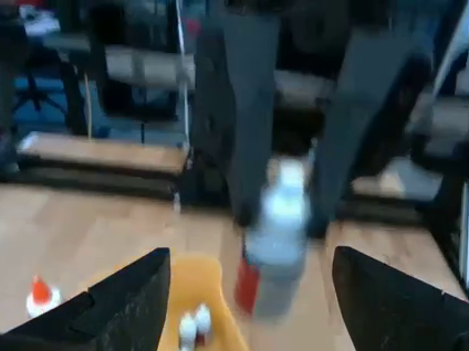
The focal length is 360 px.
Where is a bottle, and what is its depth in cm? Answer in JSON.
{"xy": [270, 272], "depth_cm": 9.2}
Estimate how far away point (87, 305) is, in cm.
6.8
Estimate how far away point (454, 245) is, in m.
0.535
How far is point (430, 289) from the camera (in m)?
0.076
